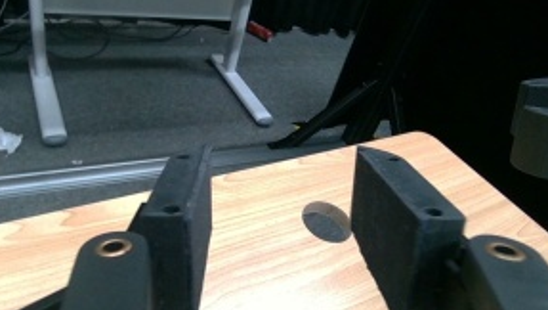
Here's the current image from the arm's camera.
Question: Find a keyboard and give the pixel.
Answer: I can't spot any keyboard.

